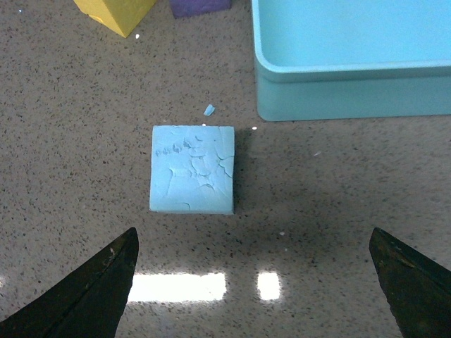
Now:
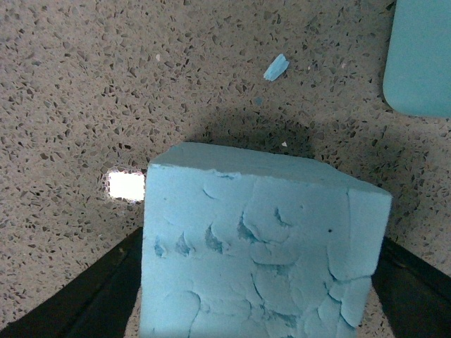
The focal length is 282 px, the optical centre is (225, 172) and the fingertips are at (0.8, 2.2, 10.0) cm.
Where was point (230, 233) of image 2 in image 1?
[181, 145]
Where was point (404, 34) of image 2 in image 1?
[260, 88]
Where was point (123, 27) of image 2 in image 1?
[142, 103]
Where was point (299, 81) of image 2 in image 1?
[221, 114]
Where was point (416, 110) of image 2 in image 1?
[271, 118]
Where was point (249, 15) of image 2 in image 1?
[195, 92]
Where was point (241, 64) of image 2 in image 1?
[194, 111]
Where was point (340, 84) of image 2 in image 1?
[239, 113]
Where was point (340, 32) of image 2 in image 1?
[235, 93]
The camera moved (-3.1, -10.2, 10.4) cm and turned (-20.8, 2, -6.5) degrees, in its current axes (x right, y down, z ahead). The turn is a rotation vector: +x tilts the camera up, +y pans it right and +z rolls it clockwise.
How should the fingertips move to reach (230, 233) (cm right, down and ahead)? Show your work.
Same point in image 1: (181, 145)
Lens distortion: small
Without the rotation = (181, 145) rotated by (20.8, -2, 6.5) degrees = (175, 26)
Shift in y = 26 - 233 = -207 px
Pixels from centre = 26 - 172 = -146 px
Depth = (focal length × move down - pixels from centre × move ahead) / shift = (282 × (-10.2) - (-146) × 10.4) / (-207) = (-2876.4 - (-1518.4)) / (-207) = -1358 / (-207) = 6.6 cm
Right of the camera = (x - centre x) × depth / focal length = (230 - 225) × 6.6 / 282 = 0.1 cm
Down from the camera = (y - centre y) × depth / focal length = (233 - 172) × 6.6 / 282 = 1.4 cm
From the fingertips = (right, down, depth) - fingertips = (0.1, 1.4, 6.6) - (0.8, 2.2, 10.0) = (-0.7, -0.8, -3.4) cm
Would the fingertips close on that exact spot? no
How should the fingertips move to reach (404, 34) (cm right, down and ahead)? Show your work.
Same point in image 1: (260, 88)
Lens distortion: small
Without the rotation = (260, 88) rotated by (20.8, -2, 6.5) degrees = (274, -37)
Shift in x = 274 - 404 = -130 px
Pixels from centre = 274 - 225 = 49 px
Depth = (focal length × move right - pixels from centre × move ahead) / shift = (282 × (-3.1) - 49 × 10.4) / (-130) = (-874.2 - 509.6) / (-130) = -1383.8 / (-130) = 10.6 cm
Right of the camera = (x - centre x) × depth / focal length = (404 - 225) × 10.6 / 282 = 6.7 cm
Down from the camera = (y - centre y) × depth / focal length = (34 - 172) × 10.6 / 282 = -5.2 cm
From the fingertips = (right, down, depth) - fingertips = (6.7, -5.2, 10.6) - (0.8, 2.2, 10.0) = (5.9, -7.4, 0.6) cm
Would the fingertips close on that exact spot? no
